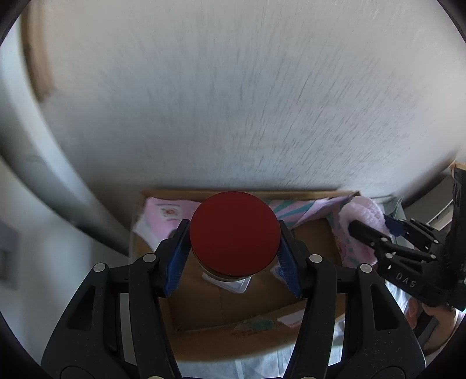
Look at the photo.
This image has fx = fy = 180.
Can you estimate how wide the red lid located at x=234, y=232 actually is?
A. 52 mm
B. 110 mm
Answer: A.
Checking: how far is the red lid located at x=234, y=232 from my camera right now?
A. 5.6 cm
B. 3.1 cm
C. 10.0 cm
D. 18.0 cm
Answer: C.
